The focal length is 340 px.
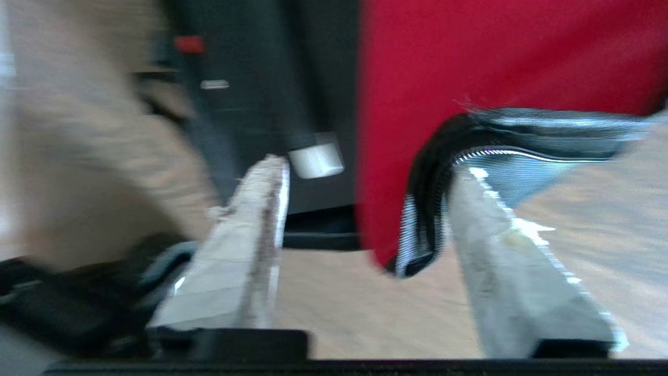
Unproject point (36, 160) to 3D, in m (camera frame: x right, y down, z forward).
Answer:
(-0.538, -0.052, 0.602)

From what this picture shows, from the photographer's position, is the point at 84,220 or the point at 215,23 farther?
the point at 84,220

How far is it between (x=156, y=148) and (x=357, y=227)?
389 mm

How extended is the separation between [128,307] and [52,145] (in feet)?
1.322

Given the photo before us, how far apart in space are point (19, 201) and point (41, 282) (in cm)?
41.6

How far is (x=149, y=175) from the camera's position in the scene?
53.8cm

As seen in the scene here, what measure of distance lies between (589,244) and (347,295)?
1.022ft

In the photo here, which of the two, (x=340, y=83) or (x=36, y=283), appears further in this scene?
(x=36, y=283)

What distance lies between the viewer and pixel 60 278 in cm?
37.8

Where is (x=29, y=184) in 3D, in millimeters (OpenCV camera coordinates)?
(-573, -9, 626)

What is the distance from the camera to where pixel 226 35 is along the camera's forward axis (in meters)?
0.280

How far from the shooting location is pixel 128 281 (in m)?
0.412

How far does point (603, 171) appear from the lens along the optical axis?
361 mm

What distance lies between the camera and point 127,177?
1.815 ft

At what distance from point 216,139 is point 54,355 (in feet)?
0.797

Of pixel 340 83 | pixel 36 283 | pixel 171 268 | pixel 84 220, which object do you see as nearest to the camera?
pixel 340 83

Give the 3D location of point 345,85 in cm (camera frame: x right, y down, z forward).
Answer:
(0.8, -8.1, 26.3)

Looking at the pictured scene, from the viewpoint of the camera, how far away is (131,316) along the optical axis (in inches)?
13.86

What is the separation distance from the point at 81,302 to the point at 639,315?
2.036 ft

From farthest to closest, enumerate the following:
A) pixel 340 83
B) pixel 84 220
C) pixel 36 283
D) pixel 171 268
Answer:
pixel 84 220
pixel 171 268
pixel 36 283
pixel 340 83

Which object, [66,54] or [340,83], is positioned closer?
[340,83]

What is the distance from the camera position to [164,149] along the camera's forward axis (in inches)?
20.33

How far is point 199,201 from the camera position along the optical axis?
0.524m
